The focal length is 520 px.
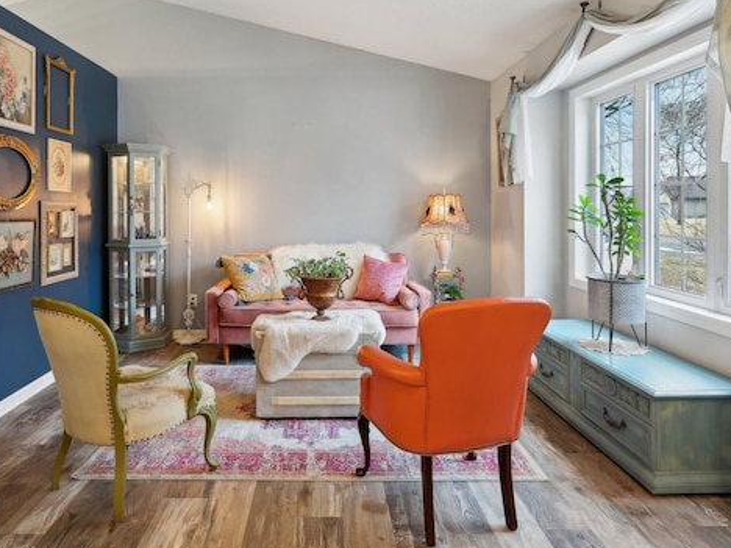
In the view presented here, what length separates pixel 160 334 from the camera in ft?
16.5

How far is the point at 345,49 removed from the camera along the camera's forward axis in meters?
5.42

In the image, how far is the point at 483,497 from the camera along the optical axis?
2.50 meters

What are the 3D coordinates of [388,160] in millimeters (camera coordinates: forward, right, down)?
(5545, 232, -1230)

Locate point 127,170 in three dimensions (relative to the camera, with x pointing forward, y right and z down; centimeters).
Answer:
(477, -229, -99)

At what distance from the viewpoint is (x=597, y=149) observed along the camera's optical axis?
4256 mm

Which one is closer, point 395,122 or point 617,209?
point 617,209

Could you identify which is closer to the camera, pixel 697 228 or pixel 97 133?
pixel 697 228

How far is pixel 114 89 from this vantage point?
5.17m

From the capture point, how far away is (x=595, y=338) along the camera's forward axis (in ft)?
11.4

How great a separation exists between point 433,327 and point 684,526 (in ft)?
4.58

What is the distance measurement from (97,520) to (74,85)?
364cm

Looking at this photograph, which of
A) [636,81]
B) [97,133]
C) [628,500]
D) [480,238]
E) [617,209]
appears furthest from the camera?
[480,238]

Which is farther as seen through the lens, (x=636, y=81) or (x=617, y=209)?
(x=636, y=81)

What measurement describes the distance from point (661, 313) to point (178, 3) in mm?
5180

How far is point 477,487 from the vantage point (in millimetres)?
2587

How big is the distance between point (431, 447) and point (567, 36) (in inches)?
116

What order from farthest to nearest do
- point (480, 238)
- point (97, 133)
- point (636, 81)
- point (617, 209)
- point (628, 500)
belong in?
point (480, 238) → point (97, 133) → point (636, 81) → point (617, 209) → point (628, 500)

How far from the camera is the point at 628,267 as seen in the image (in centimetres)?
395

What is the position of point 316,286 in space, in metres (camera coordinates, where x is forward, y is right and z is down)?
(3.39, -0.33, 0.08)

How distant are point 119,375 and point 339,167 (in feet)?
12.3

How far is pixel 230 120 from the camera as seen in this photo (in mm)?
5368

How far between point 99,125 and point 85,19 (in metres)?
1.21
